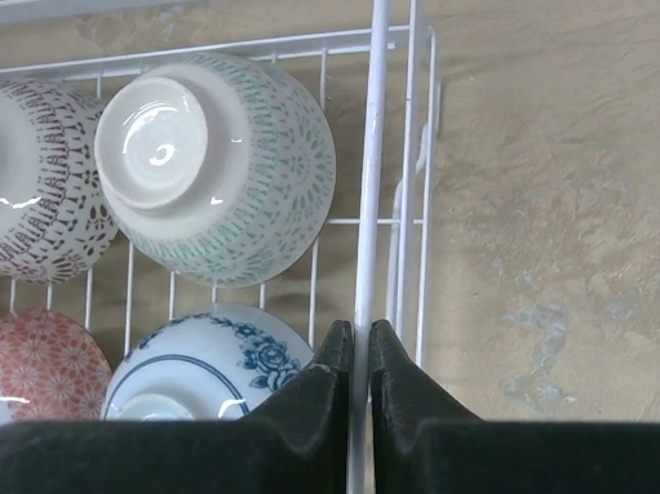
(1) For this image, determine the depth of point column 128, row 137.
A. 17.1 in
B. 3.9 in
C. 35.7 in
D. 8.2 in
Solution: D
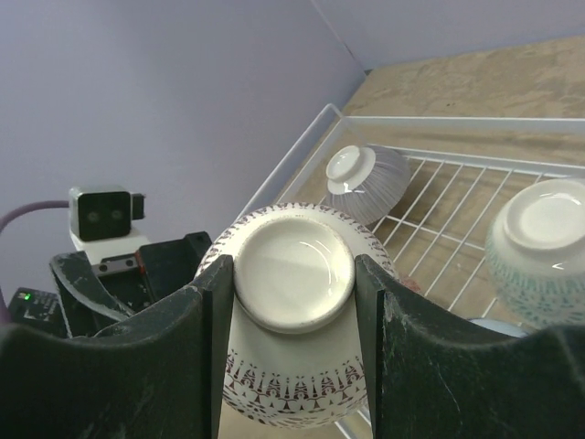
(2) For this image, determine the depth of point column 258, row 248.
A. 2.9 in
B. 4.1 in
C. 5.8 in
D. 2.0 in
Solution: C
